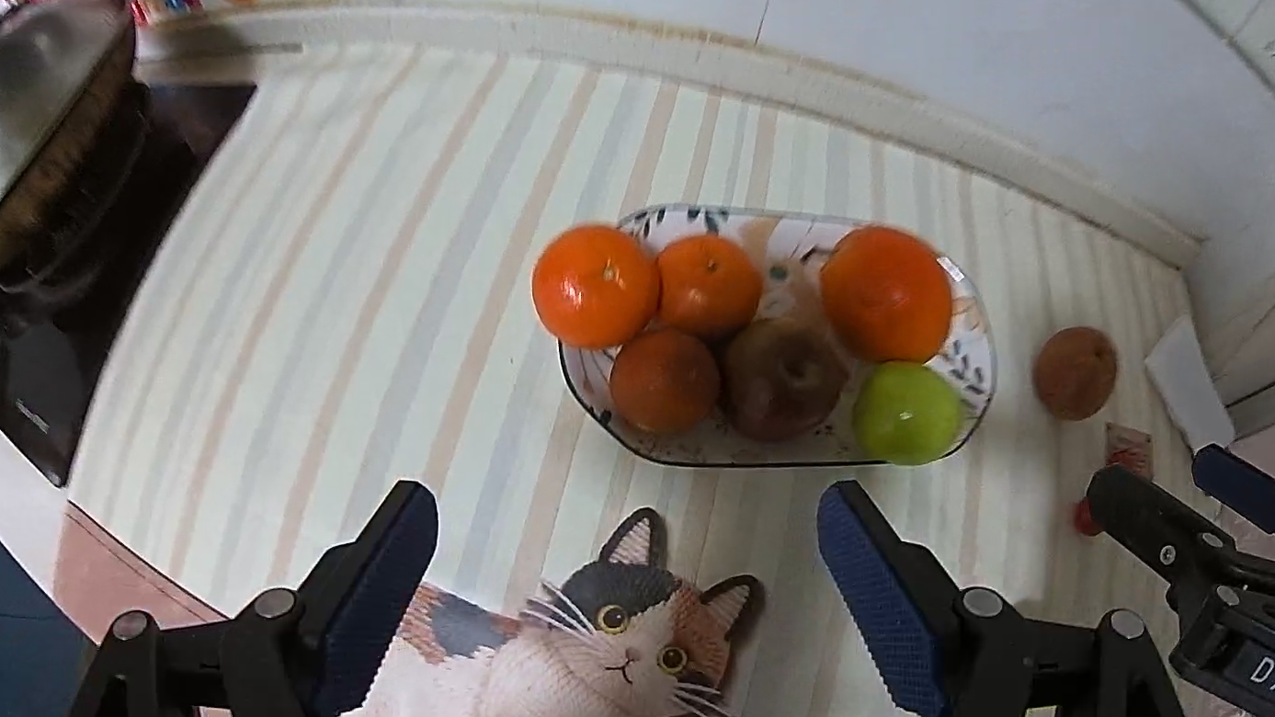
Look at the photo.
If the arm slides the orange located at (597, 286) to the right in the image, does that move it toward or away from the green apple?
toward
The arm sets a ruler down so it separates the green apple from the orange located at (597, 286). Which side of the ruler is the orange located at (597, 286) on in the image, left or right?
left
